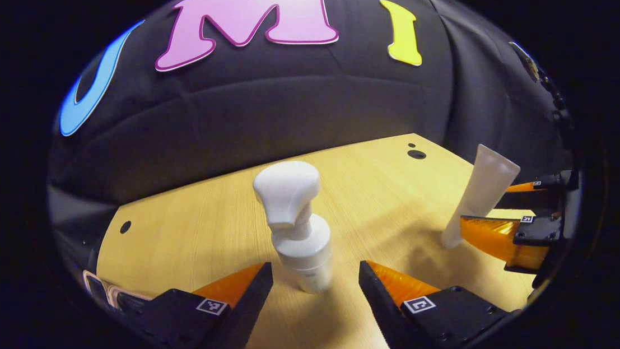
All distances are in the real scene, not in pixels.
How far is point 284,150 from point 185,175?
24.4 cm

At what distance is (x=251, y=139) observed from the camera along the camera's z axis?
0.35 metres

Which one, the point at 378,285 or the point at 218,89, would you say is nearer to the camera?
the point at 378,285

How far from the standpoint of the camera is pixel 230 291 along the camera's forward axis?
0.08m

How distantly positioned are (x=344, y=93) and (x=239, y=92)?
214 mm

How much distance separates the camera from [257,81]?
276mm

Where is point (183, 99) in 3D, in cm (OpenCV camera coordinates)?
(-23.1, -15.9, 24.2)

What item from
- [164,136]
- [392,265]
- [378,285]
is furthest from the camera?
[164,136]

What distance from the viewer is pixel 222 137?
12.72 inches

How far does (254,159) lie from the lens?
0.38 meters

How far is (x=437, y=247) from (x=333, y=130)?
34.6 cm

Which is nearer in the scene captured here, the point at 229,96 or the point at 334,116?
the point at 229,96

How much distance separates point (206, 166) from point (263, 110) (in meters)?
0.19

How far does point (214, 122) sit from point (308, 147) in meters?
0.22

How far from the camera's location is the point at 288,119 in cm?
34.8

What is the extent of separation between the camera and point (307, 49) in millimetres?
259

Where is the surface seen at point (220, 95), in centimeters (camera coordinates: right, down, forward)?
(-16.3, -16.5, 26.8)

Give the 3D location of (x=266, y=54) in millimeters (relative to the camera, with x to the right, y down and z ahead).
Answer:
(-78, -245, 247)

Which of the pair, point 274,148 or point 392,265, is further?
point 274,148

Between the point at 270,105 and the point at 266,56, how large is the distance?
11.2 cm

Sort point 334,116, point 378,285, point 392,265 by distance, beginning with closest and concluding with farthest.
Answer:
point 378,285, point 392,265, point 334,116

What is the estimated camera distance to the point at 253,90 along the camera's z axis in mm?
285

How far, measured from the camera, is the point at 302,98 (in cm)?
32.6
